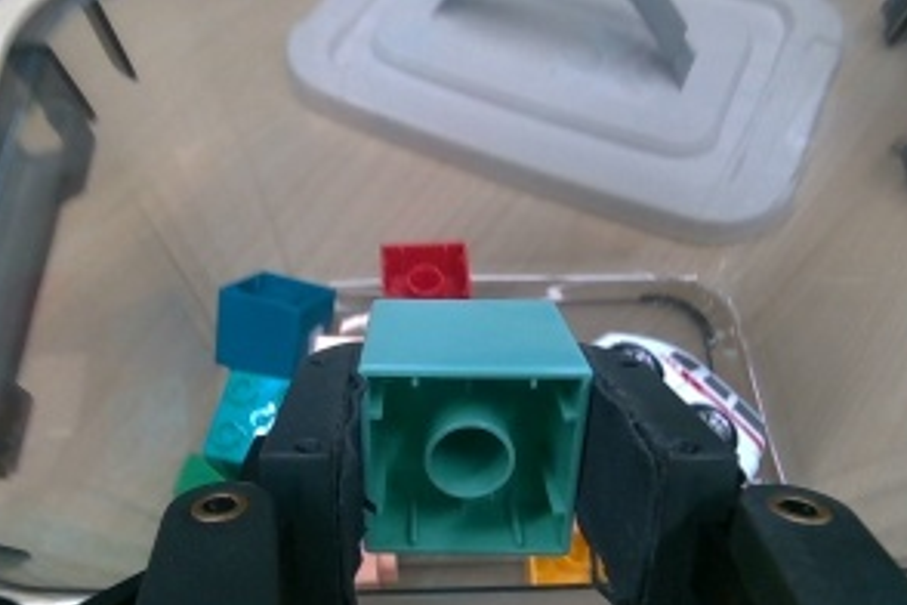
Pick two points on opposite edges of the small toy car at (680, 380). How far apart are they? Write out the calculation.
Actual size ≈ 5.5 cm
Endpoints: (627, 334), (762, 452)
Size in the image = √((762 − 627)² + (452 − 334)²) = 179 px
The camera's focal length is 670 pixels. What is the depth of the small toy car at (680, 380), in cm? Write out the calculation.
Distance from the camera = focal length × actual size / size in the image = 670 × 5.5 / 179 = 20.6 cm
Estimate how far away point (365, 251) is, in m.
0.281
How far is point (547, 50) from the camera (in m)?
0.321
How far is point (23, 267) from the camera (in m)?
0.141
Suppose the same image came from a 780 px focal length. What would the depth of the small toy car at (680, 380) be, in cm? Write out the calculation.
Distance from the camera = focal length × actual size / size in the image = 780 × 5.5 / 179 = 24.0 cm
